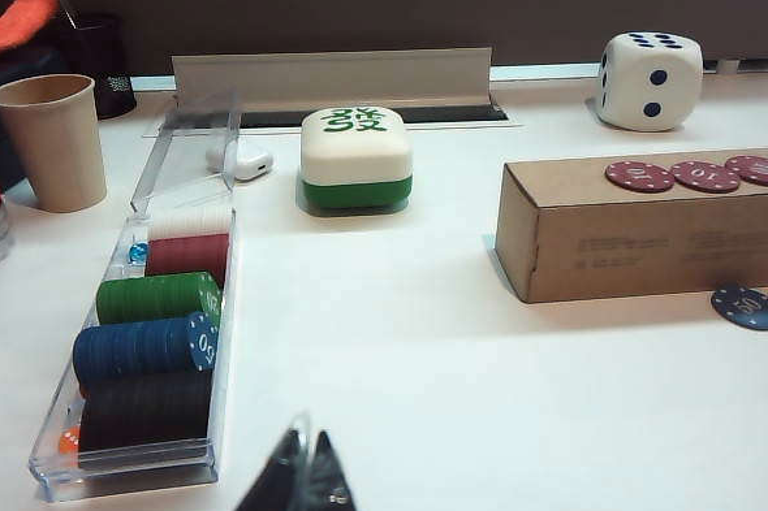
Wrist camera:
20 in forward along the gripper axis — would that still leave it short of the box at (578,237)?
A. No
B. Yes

A

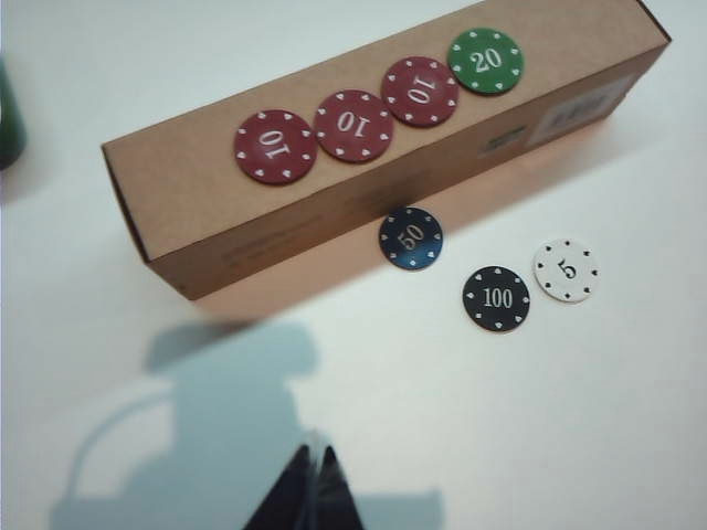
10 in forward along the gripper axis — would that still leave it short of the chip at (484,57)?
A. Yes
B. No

B

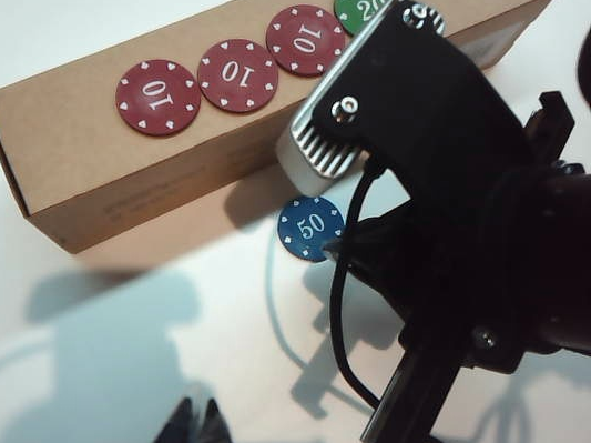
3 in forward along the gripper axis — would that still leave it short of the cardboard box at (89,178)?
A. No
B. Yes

B

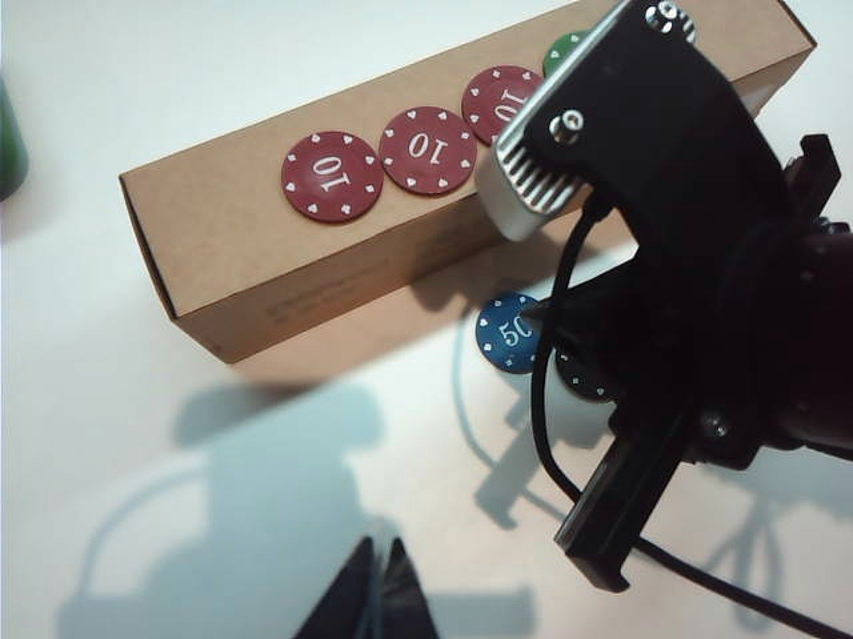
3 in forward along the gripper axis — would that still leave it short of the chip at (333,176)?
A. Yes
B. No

A

